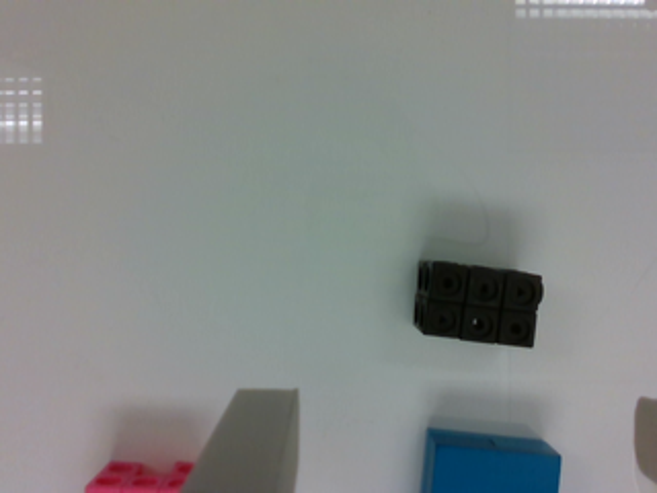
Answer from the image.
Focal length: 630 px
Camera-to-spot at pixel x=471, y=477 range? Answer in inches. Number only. 14
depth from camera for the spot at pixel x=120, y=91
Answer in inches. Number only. 15
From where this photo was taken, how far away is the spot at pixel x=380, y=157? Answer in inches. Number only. 15
